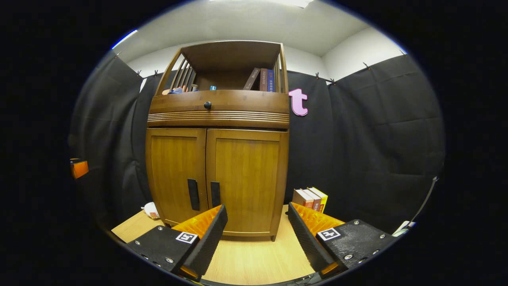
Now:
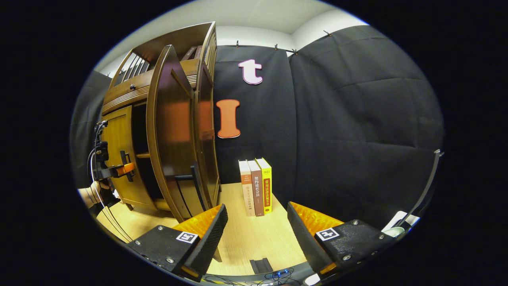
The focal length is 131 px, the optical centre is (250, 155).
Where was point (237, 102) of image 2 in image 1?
hidden
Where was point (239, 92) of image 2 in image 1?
hidden
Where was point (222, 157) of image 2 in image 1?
hidden
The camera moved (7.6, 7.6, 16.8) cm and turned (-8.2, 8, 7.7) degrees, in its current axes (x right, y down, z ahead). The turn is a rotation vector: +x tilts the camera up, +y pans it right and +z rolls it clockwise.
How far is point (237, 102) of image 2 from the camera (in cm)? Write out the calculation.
Same point in image 1: hidden, so can't triangulate
Depth by eye ≈ 73.9 cm
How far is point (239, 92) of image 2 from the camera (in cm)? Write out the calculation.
Same point in image 1: hidden, so can't triangulate
Depth by eye ≈ 76.8 cm
